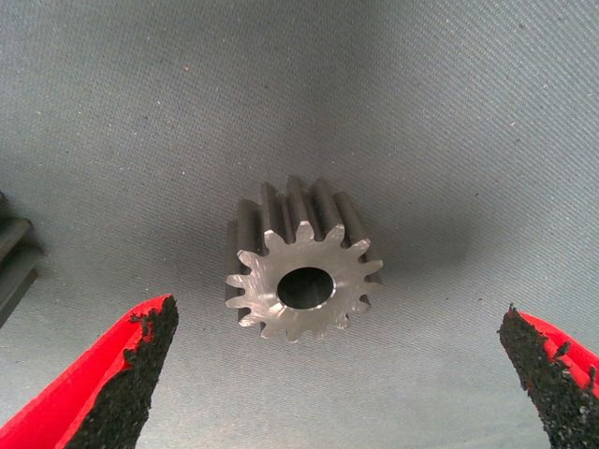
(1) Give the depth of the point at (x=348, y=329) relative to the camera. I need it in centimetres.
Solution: Roughly 14.8 centimeters from the viewpoint.
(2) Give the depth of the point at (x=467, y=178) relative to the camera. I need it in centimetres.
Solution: Roughly 11.4 centimeters from the viewpoint.
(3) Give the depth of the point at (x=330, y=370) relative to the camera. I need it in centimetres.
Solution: Roughly 16.1 centimeters from the viewpoint.
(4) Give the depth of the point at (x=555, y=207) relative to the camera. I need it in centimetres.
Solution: Roughly 12.6 centimeters from the viewpoint.
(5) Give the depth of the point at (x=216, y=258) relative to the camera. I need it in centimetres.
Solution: Roughly 11.8 centimeters from the viewpoint.
